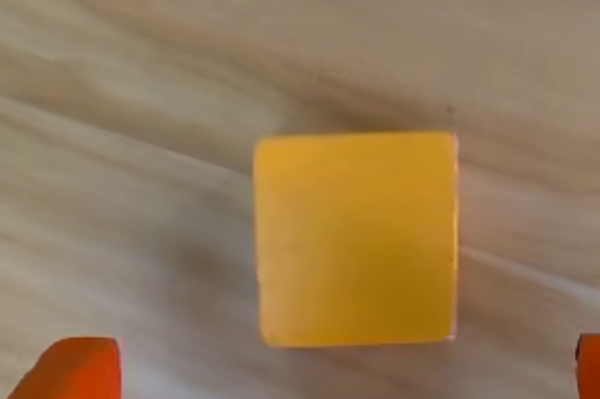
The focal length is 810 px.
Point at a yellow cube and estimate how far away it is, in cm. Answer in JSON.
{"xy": [356, 210], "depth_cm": 15.3}
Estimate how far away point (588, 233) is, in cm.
19.1
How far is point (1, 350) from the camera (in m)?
0.200
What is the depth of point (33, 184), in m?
0.192
